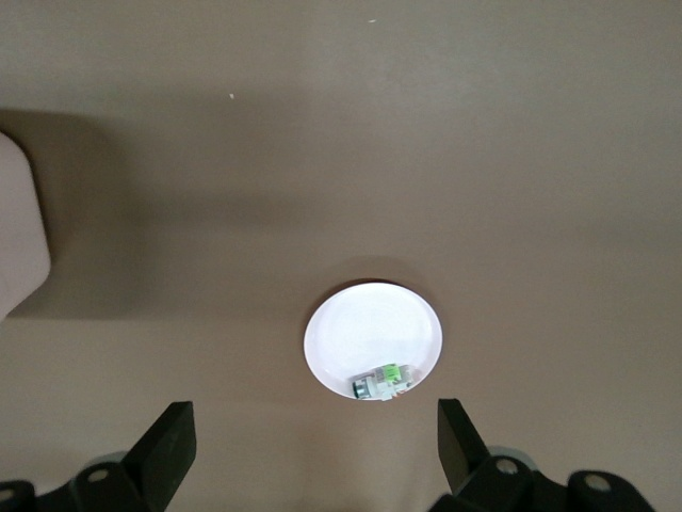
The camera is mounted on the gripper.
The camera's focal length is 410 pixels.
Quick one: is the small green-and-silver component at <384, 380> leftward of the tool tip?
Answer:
no
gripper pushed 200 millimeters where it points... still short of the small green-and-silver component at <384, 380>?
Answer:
yes
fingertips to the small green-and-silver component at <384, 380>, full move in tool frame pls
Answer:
right: 70 millimeters, down: 152 millimeters, forward: 381 millimeters
